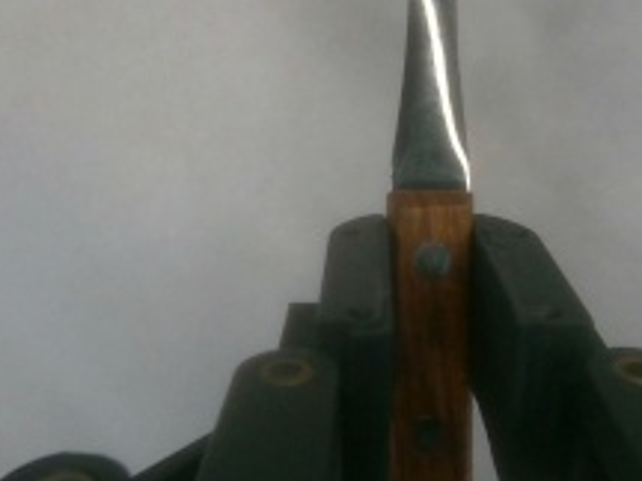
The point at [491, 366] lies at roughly 7.6 cm from the camera.
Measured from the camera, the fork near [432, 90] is 8.8 cm away.
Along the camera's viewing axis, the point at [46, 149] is 15.8 cm out.
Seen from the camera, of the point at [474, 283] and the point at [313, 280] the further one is the point at [313, 280].
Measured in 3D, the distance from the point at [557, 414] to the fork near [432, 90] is 4.5 cm.
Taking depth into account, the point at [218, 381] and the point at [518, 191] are 8.2 cm apart.
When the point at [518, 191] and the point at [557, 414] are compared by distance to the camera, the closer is the point at [557, 414].
